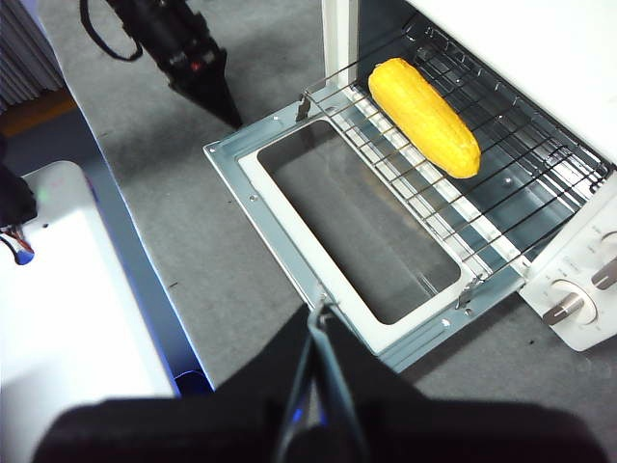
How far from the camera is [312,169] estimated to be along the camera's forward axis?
1.591 ft

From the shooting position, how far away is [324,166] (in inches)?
19.15

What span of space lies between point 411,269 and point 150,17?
1.089 ft

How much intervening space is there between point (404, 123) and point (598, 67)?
0.553ft

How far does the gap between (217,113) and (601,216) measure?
1.229 ft

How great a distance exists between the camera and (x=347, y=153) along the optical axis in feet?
1.617

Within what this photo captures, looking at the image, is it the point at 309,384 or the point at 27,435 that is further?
the point at 27,435

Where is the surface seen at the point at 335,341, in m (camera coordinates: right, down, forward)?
(0.004, 0.026, 0.102)

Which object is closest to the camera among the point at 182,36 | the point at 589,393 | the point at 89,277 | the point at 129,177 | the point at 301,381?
the point at 301,381

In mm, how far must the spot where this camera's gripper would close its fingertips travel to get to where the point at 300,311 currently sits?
13

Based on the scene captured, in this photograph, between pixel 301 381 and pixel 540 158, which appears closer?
pixel 301 381

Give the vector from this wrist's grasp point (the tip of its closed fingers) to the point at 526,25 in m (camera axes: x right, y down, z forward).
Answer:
(0.127, -0.150, 0.130)

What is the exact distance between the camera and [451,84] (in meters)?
0.488

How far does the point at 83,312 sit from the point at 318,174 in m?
0.273

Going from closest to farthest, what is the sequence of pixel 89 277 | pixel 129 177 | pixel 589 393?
pixel 589 393, pixel 89 277, pixel 129 177

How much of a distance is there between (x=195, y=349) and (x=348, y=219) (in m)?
0.195

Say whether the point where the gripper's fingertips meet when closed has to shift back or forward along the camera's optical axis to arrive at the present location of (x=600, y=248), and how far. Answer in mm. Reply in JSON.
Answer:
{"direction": "forward", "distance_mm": 137}

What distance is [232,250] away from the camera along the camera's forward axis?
1.447 feet

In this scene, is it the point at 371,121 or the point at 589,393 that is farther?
the point at 371,121

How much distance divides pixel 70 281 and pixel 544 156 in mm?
498

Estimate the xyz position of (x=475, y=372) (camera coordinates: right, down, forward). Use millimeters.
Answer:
(138, 123, 377)

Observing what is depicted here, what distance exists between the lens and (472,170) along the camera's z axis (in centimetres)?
35.8

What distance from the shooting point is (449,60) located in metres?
0.477

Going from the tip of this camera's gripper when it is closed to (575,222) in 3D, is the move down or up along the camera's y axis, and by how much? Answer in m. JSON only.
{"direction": "up", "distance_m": 0.031}

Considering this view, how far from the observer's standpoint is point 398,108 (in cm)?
38.6

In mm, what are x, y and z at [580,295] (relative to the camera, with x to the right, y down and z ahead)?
(185, 46, 306)

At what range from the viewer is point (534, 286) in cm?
35.7
